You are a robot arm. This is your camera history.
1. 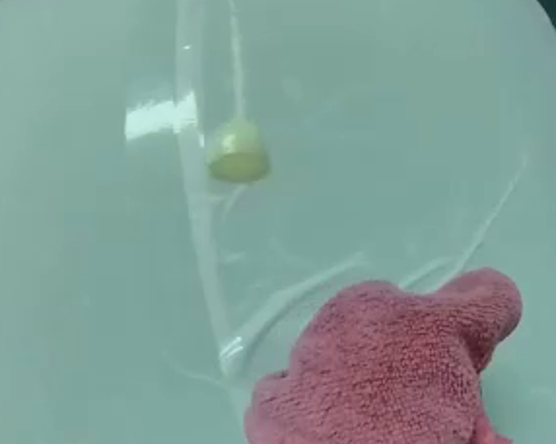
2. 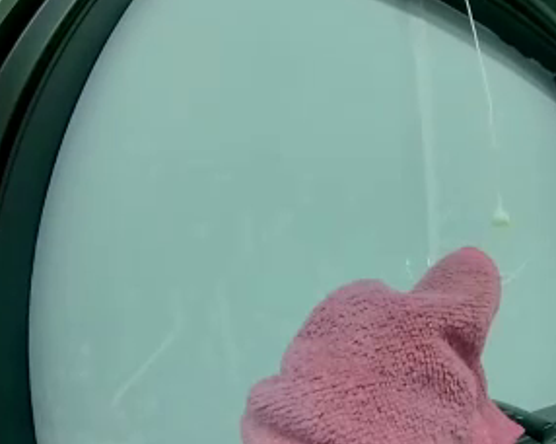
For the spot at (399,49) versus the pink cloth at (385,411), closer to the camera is the pink cloth at (385,411).
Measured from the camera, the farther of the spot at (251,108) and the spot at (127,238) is the spot at (251,108).
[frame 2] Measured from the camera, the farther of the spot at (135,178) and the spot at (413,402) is the spot at (135,178).
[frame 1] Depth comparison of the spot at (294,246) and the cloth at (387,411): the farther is the spot at (294,246).
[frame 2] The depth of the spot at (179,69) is 0.317 m.
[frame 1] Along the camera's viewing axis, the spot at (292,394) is 0.071 m out.
